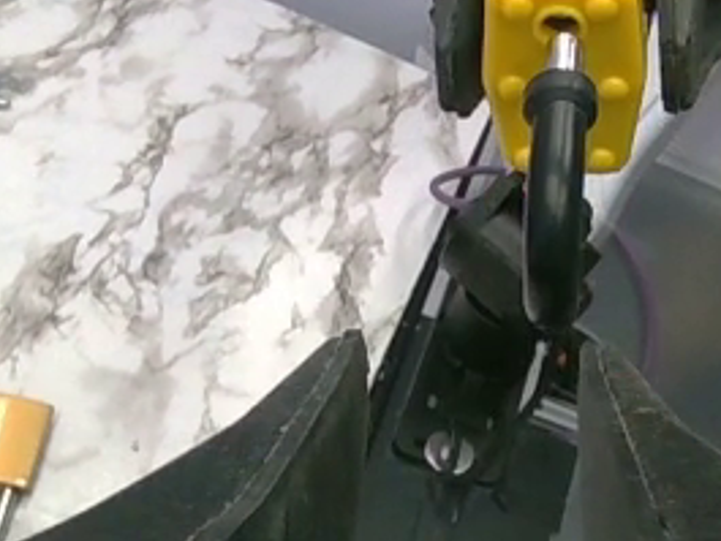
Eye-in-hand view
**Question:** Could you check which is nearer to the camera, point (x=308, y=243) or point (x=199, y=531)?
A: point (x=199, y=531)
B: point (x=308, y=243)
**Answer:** A

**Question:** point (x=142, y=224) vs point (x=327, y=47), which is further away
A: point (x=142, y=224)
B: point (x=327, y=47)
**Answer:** B

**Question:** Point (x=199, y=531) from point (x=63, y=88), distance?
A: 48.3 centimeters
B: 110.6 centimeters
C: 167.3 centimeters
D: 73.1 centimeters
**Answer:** D

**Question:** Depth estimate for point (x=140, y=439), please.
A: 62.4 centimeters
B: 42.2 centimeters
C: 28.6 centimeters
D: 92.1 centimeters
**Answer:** A

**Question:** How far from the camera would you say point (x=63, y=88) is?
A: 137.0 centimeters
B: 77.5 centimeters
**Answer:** B

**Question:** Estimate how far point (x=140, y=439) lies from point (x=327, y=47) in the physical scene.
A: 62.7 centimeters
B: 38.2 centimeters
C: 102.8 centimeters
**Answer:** B

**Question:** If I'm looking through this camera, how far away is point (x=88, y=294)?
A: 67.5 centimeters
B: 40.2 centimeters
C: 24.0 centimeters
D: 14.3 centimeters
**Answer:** A

